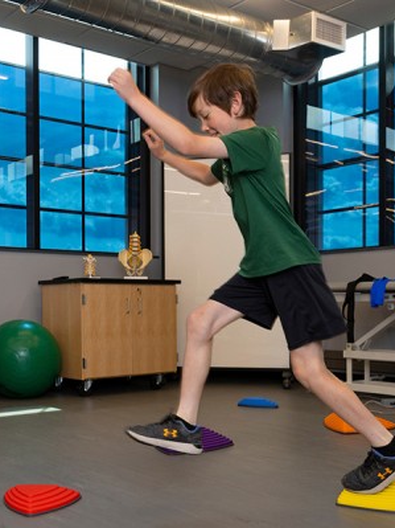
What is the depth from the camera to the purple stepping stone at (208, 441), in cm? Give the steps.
Edge pixels: (159, 450), (228, 437)
Real size across the line of sight ~ 29.7 cm
Apparent size = sqrt((228 - 159)**2 + (450 - 437)**2) = 70 px
Focal length ~ 710 px
Distance = focal length * real size / apparent size = 710 * 29.7 / 70 = 301.2 cm
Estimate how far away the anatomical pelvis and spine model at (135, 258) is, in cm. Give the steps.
Edge pixels: (135, 232), (135, 278)
Real size across the line of sight ~ 36.5 cm
Apparent size = 278 - 232 = 46 px
Distance = focal length * real size / apparent size = 710 * 36.5 / 46 = 563.4 cm
